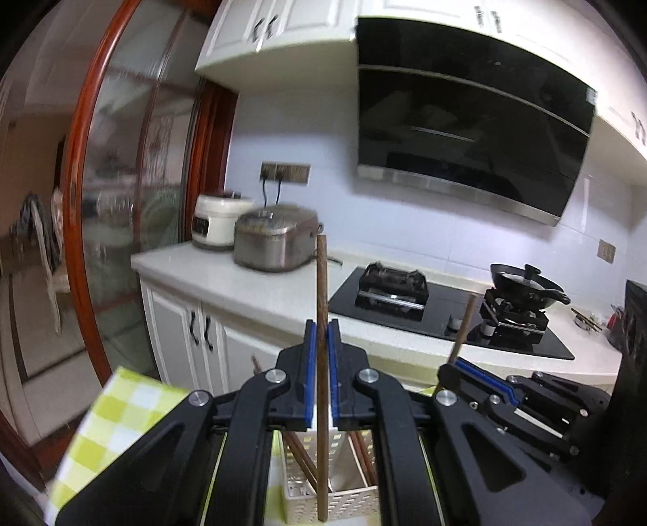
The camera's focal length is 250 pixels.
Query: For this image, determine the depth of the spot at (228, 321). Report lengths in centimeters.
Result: Depth: 67.5 cm.
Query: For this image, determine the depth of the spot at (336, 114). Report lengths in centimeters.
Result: Depth: 98.3 cm.
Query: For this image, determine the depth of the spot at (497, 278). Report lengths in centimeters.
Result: Depth: 67.7 cm.
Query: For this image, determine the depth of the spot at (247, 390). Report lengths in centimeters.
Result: Depth: 7.1 cm.
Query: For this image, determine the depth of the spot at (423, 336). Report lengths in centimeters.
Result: Depth: 54.7 cm.
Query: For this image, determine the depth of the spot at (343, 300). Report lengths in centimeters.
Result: Depth: 69.2 cm.
